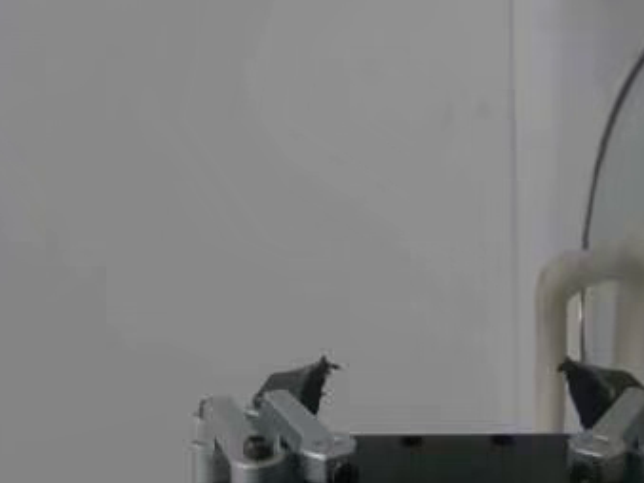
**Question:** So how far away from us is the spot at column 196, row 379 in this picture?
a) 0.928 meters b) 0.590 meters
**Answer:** b) 0.590 meters

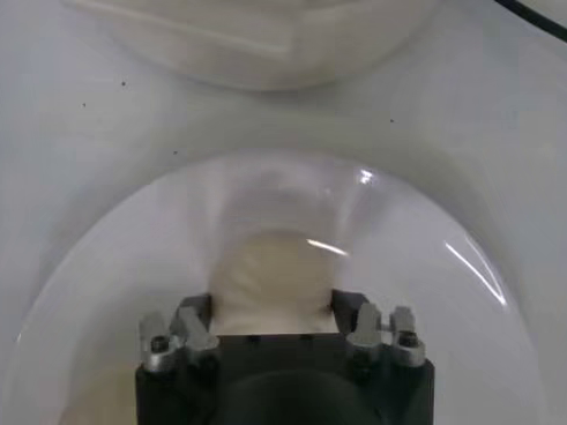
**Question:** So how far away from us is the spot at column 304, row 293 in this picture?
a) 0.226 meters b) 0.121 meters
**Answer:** a) 0.226 meters

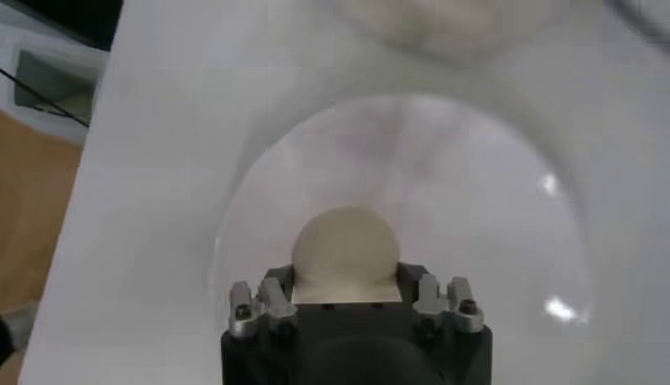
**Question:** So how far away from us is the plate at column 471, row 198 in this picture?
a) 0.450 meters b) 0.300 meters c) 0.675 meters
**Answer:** b) 0.300 meters

